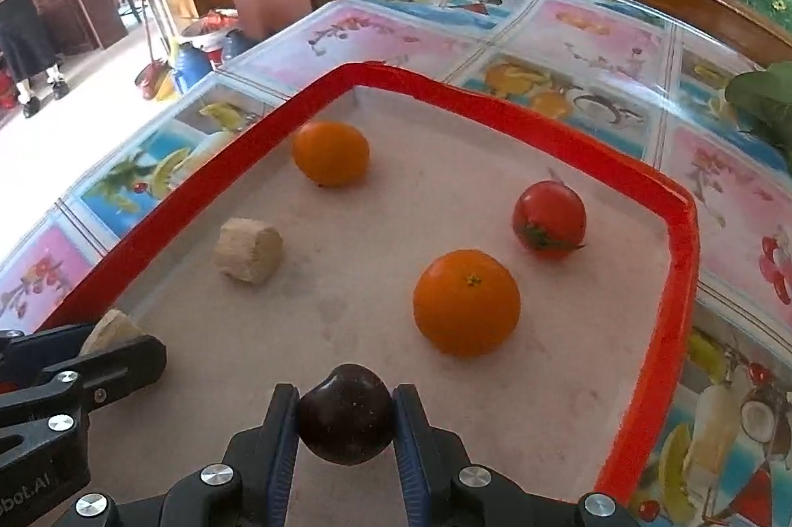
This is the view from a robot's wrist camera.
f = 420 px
**Question:** If the red tomato at (549, 212) were dragged vertically to the bottom of the photo, would the bottom-left quarter contain it?
**Answer:** no

**Question:** If the dark purple fruit at (345, 418) started tipping sideways toward the red tomato at (549, 212), which side of the dark purple fruit at (345, 418), right or left as the camera sees it, would need a brace?
**Answer:** right

